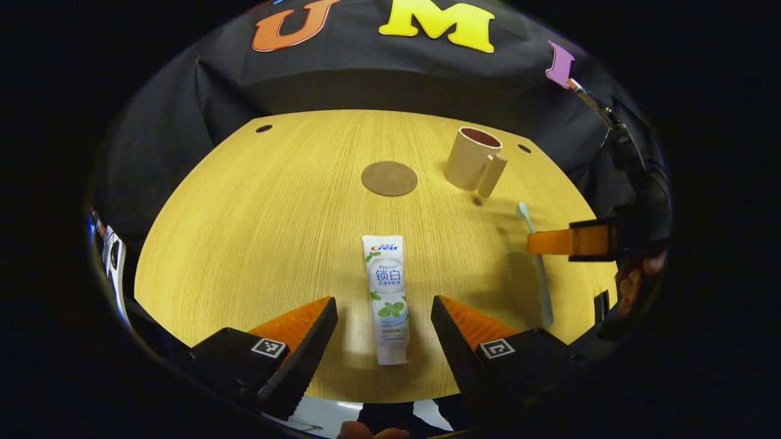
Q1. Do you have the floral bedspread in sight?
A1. no

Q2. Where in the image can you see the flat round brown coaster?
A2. (389, 178)

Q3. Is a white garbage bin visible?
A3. no

